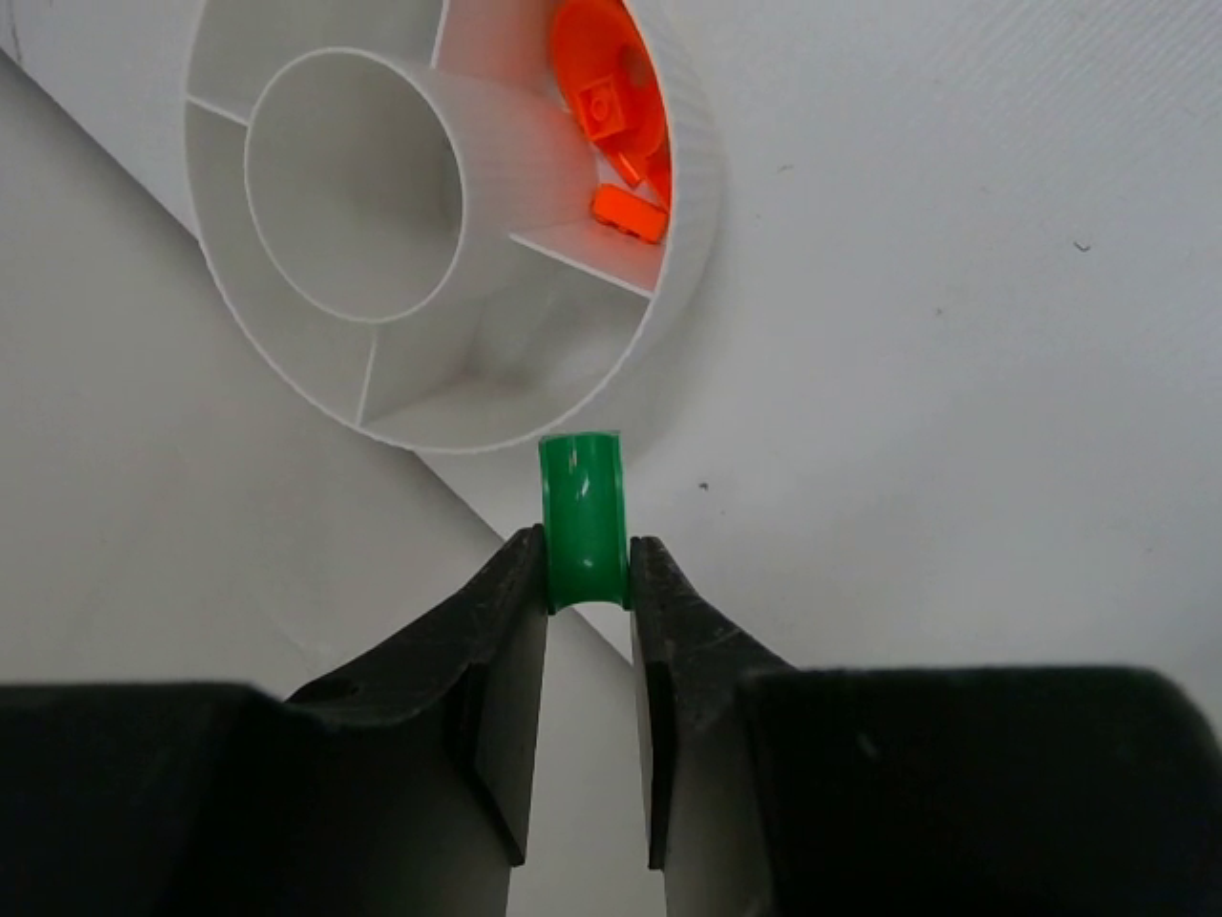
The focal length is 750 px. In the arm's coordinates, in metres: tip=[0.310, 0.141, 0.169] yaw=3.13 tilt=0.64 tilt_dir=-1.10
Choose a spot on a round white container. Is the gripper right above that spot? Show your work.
Round white container: at (392, 170)
Spot straight below the gripper: (587, 550)
Error right in the image ~ -0.097 m
Error up in the image ~ 0.077 m
Image right, in the arm's axes = (cos(yaw), sin(yaw)) = (cos(3.13), sin(3.13)) = (-1.000, 0.012)
Image up, in the arm's axes = (-sin(yaw), cos(yaw)) = (-0.012, -1.000)
Move = error right * image right + error up * image up = -0.097 * (-1.000, 0.012) + 0.077 * (-0.012, -1.000) = (0.096, -0.078) m
Target = tip + move = (0.310, 0.141) + (0.096, -0.078) = (0.406, 0.063) m
Distance to move = sqrt(0.096**2 + (-0.078)**2) = 0.124 m
Lined up (within 0.02 m)? 0.124 >= 0.02, so no
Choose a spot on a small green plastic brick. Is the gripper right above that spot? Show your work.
Small green plastic brick: at (583, 469)
Spot straight below the gripper: (587, 550)
Error right in the image ~ -0.001 m
Error up in the image ~ 0.016 m
Image right, in the arm's axes = (cos(yaw), sin(yaw)) = (cos(3.13), sin(3.13)) = (-1.000, 0.012)
Image up, in the arm's axes = (-sin(yaw), cos(yaw)) = (-0.012, -1.000)
Move = error right * image right + error up * image up = -0.001 * (-1.000, 0.012) + 0.016 * (-0.012, -1.000) = (0.001, -0.016) m
Target = tip + move = (0.310, 0.141) + (0.001, -0.016) = (0.311, 0.125) m
Distance to move = sqrt(0.001**2 + (-0.016)**2) = 0.016 m
Lined up (within 0.02 m)? 0.016 < 0.02, so yes
